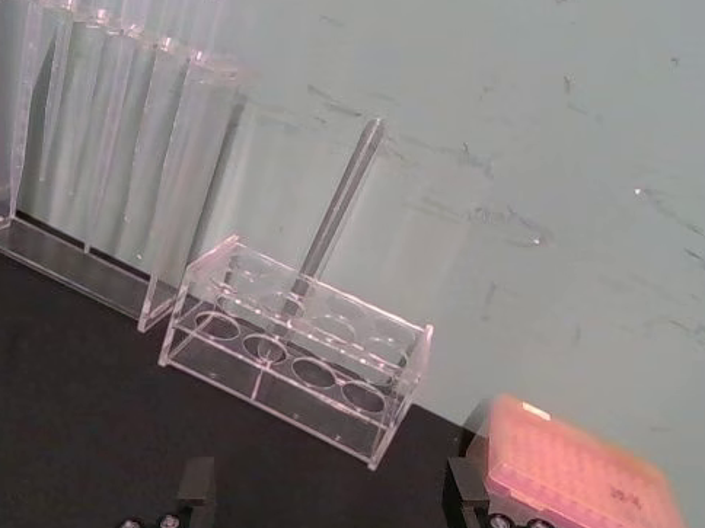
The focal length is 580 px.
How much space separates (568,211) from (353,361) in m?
0.179

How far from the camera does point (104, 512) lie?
0.252m

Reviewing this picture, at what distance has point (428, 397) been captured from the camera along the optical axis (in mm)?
436

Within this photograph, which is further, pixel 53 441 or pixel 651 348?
pixel 651 348

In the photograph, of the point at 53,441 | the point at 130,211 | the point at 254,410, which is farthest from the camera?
the point at 130,211

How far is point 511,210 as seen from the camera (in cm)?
37.9

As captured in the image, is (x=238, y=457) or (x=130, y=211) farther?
(x=130, y=211)

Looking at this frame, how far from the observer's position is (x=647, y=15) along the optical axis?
33.1 cm

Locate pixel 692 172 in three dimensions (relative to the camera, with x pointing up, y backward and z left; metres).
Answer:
(0.053, -0.351, -0.196)

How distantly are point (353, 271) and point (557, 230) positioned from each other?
138mm

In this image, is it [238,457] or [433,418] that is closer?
[238,457]

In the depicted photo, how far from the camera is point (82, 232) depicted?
454 millimetres

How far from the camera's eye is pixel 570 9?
337 millimetres

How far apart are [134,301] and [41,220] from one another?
0.429 ft

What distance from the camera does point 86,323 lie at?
36.3 centimetres

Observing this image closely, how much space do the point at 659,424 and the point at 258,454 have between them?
27.6 centimetres

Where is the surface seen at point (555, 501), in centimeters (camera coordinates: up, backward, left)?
(-13.2, -31.9, -11.2)

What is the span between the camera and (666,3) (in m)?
0.328

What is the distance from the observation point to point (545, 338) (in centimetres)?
40.2

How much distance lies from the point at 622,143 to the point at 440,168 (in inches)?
4.15

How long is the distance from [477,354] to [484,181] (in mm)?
124

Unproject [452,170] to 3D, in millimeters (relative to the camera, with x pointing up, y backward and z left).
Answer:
(60, -379, -63)

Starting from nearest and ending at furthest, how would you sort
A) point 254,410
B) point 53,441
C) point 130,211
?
1. point 53,441
2. point 254,410
3. point 130,211
